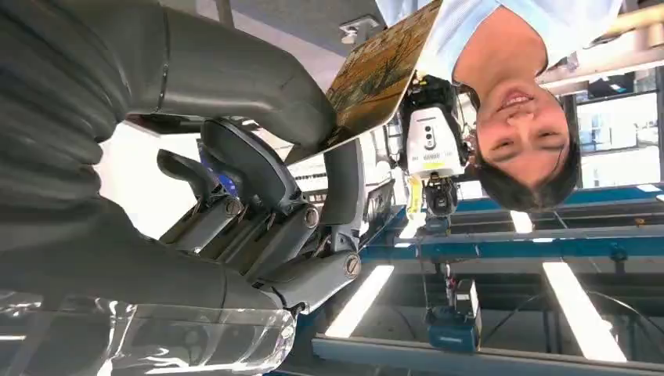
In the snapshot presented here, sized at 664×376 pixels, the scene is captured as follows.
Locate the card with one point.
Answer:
[381, 70]

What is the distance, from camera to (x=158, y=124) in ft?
3.823

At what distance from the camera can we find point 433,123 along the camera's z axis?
70.32 inches

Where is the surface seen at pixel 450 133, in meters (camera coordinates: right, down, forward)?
(0.621, -0.300, 1.777)

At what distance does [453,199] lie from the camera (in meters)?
1.979

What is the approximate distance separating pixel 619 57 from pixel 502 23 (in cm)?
234.5

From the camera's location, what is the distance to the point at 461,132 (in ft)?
5.999

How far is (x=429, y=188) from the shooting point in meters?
1.992

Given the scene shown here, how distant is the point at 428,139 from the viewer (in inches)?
71.29

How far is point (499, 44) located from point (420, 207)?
4.645 feet

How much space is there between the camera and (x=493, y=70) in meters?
0.614

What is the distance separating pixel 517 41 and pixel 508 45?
0.050ft

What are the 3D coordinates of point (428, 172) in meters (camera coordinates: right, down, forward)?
(0.529, -0.099, 1.863)

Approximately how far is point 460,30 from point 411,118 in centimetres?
121.0

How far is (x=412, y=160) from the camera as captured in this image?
186.3cm

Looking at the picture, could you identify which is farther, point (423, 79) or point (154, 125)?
point (423, 79)
